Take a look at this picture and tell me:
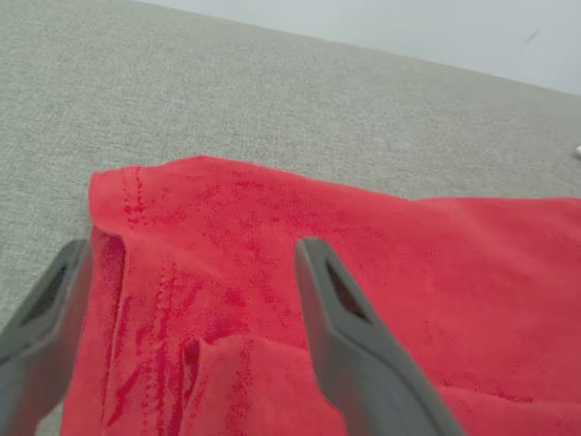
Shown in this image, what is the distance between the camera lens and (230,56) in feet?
1.020

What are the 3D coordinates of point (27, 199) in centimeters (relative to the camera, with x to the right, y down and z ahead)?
(-9.7, -0.7, 17.5)

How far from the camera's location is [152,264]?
0.161m

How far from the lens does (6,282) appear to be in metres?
0.148

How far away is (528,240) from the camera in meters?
0.231

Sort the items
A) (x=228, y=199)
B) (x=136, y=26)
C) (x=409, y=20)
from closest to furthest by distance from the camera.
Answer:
(x=228, y=199) → (x=136, y=26) → (x=409, y=20)

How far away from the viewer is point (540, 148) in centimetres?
31.1

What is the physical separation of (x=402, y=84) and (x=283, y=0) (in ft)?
0.795

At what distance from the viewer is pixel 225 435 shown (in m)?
0.129

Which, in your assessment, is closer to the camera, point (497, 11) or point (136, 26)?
point (136, 26)

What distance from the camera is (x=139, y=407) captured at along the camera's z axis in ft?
0.439

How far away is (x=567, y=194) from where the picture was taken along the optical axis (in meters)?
0.275

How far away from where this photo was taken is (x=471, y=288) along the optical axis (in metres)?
0.204

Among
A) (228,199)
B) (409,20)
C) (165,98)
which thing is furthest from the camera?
(409,20)

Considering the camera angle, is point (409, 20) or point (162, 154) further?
point (409, 20)

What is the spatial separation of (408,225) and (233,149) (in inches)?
3.15

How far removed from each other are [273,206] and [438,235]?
67mm

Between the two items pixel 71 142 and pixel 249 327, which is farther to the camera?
pixel 71 142

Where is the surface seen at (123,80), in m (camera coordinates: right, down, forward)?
(-0.086, -0.071, 0.253)

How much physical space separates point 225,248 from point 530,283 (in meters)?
0.118

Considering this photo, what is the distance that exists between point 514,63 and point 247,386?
54.8 cm

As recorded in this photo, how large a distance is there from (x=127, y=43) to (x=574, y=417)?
0.275m

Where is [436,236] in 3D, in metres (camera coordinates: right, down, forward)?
(0.056, 0.008, 0.215)
